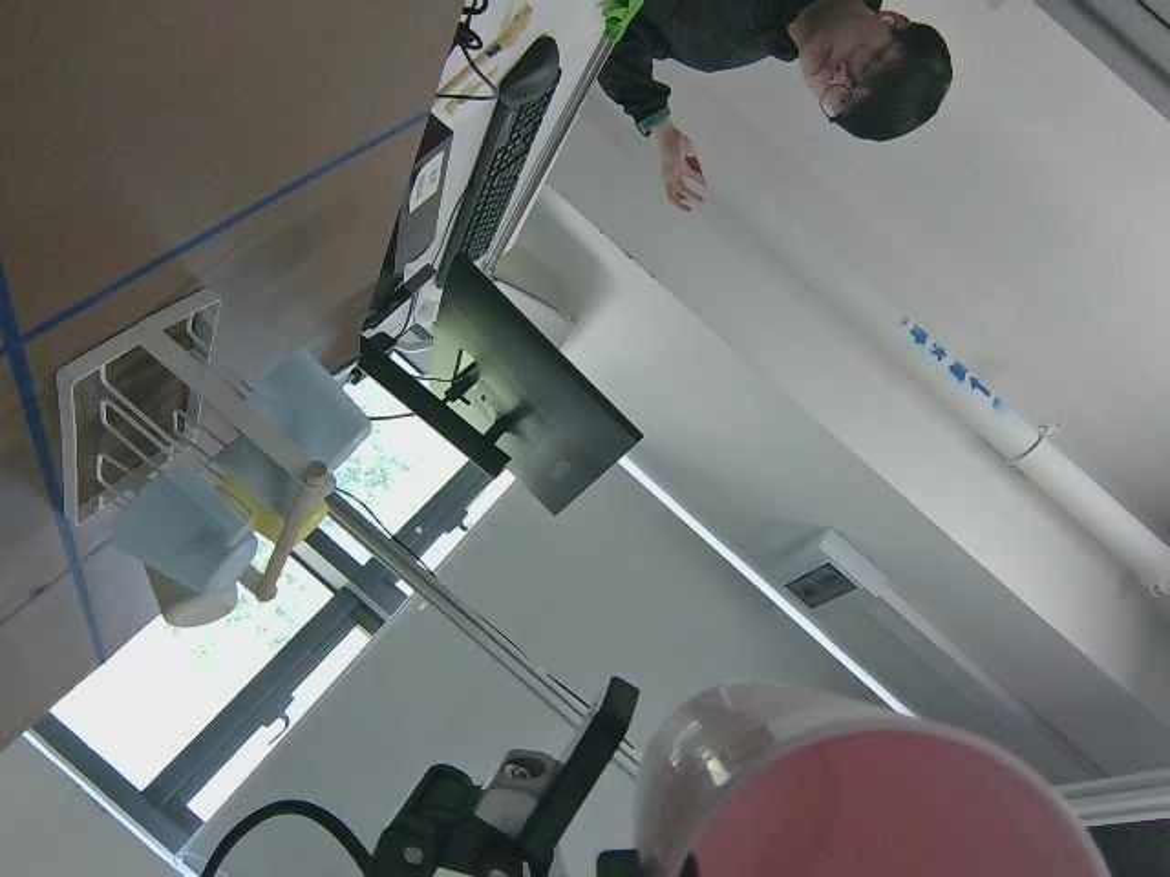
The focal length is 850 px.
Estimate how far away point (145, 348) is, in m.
0.61
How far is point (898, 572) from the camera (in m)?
2.59
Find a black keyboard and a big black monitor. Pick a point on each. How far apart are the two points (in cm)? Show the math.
Black keyboard: at (531, 83), depth ≈ 113.5 cm
Big black monitor: at (509, 401), depth ≈ 119.2 cm
Gap in the image plane ≈ 42.3 cm
Depth gap = 119.2 − 113.5 = 5.7 cm
Distance = √(gap in the image plane² + depth gap²) = √(42.3² + 5.7²) = 42.7 cm
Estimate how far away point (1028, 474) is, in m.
2.49
